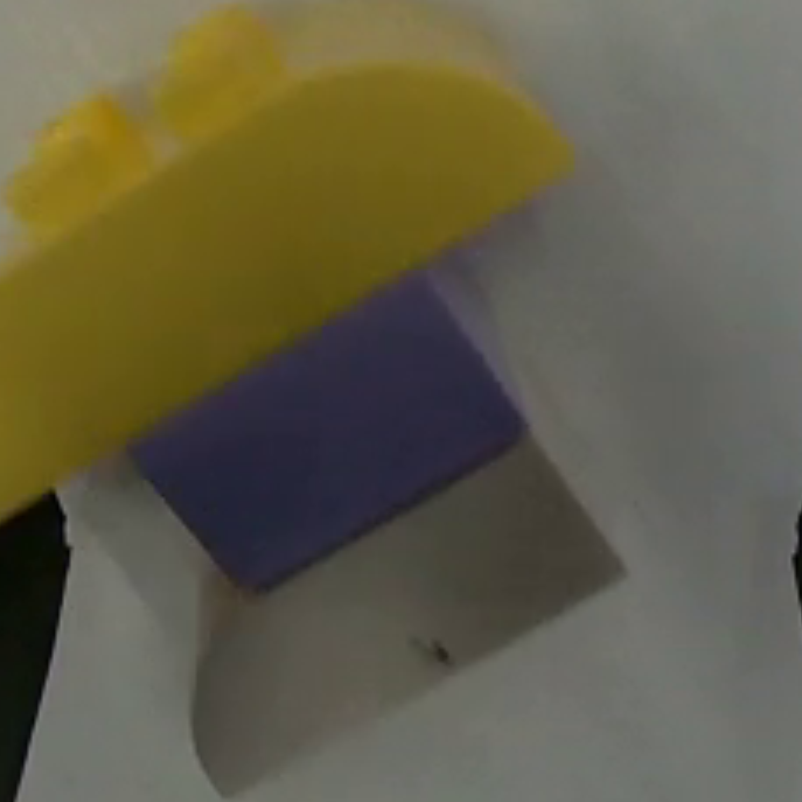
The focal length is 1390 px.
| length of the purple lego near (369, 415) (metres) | 0.03 |
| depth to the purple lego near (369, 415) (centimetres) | 12 |
